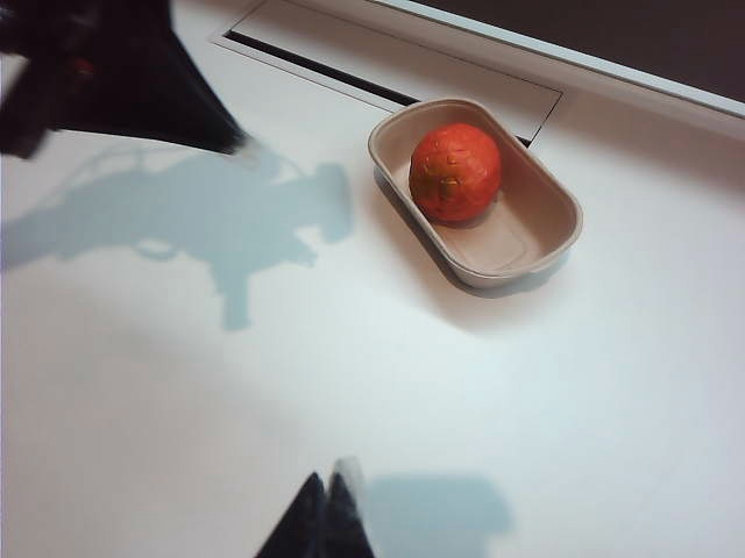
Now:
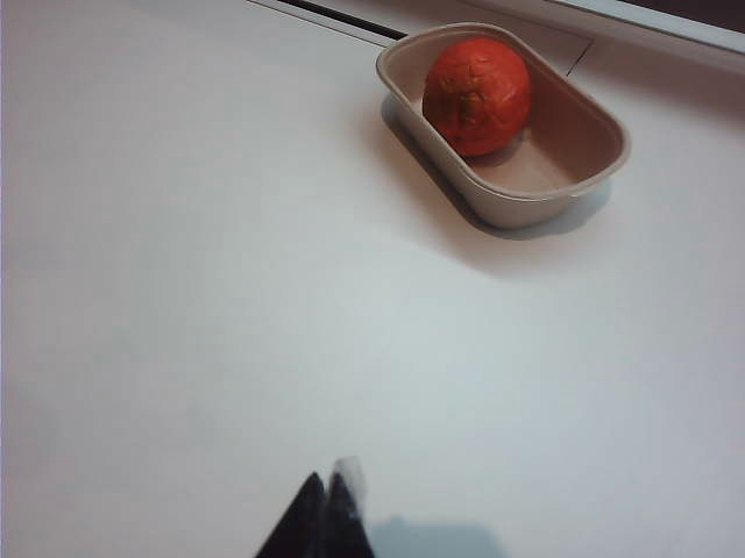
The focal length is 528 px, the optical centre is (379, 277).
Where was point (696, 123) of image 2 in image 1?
[649, 179]
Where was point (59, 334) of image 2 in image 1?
[116, 396]
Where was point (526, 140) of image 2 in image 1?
[500, 201]
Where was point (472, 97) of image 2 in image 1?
[449, 181]
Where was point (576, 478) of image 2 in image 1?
[533, 507]
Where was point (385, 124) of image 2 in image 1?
[377, 187]
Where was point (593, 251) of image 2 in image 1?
[553, 307]
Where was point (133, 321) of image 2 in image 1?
[175, 383]
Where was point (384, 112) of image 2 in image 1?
[376, 175]
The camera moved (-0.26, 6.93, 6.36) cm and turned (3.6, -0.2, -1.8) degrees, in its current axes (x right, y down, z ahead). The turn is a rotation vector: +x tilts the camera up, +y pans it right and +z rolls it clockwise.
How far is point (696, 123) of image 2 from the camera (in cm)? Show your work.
In image 1: (649, 179)
Lens distortion: small
Corrected for the turn = (649, 179) rotated by (-3.6, 0.2, 1.8) degrees = (651, 221)
Disparity in y = 221 - 123 = 98 px
Pixels from centre = 221 - 277 = -56 px
Depth = (focal length * move down - pixels from centre * move ahead) / disparity = (528 * 6.93 - (-56) * 6.36) / 98 = (3659.04 - (-356.16)) / 98 = 4015.2 / 98 = 41.0 cm
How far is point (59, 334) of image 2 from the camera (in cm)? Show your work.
In image 1: (116, 396)
Lens distortion: small
Corrected for the turn = (116, 396) rotated by (-3.6, 0.2, 1.8) degrees = (110, 423)
Disparity in y = 423 - 334 = 89 px
Pixels from centre = 423 - 277 = 146 px
Depth = (focal length * move down - pixels from centre * move ahead) / disparity = (528 * 6.93 - 146 * 6.36) / 89 = (3659.04 - 928.56) / 89 = 2730.48 / 89 = 30.7 cm
